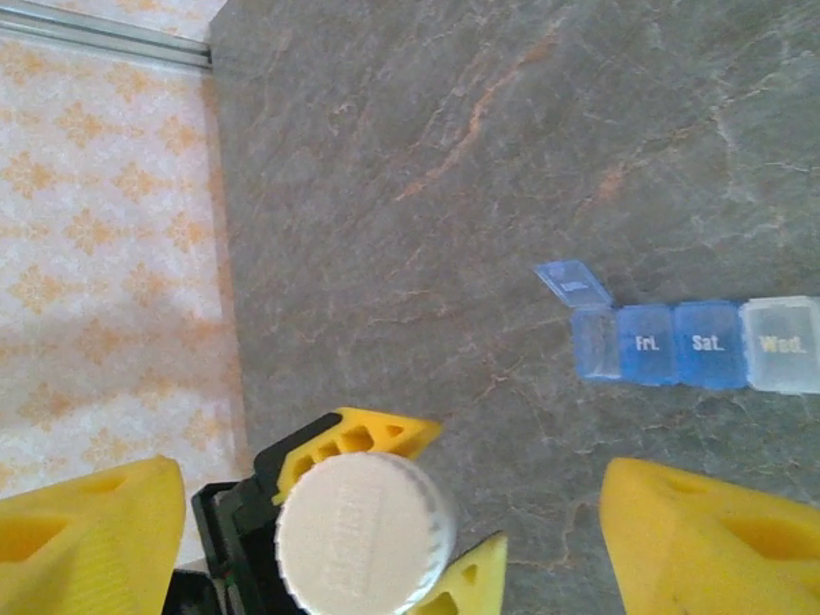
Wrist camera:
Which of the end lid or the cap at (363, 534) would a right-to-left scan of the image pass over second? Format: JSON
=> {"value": "the cap"}
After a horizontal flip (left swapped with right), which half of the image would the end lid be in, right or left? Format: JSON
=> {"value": "left"}
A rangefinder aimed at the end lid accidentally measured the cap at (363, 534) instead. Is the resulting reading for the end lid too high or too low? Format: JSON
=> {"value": "too low"}
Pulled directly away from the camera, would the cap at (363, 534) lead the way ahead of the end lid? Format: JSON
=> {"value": "no"}
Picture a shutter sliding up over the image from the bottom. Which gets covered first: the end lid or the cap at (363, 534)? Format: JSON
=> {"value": "the cap"}
